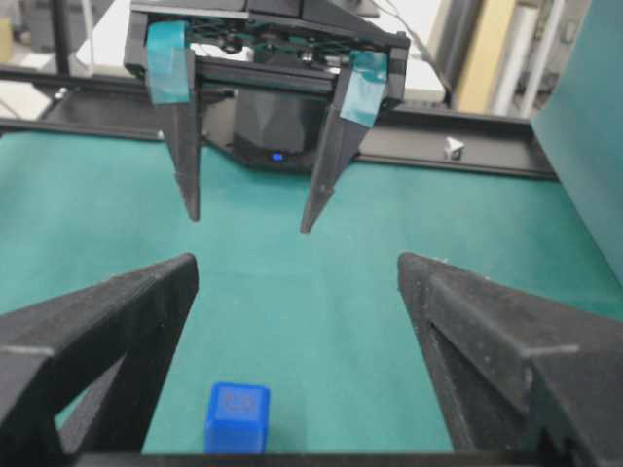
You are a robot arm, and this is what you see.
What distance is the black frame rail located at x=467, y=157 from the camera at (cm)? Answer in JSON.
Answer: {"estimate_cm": 82}
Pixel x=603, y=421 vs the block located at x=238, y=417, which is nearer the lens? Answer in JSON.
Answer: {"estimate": "pixel x=603, y=421"}
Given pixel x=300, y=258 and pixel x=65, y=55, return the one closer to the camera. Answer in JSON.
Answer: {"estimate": "pixel x=300, y=258"}
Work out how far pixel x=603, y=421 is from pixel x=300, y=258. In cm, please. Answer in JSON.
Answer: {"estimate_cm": 54}
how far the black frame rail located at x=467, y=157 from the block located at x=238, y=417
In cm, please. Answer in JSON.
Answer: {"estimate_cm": 53}
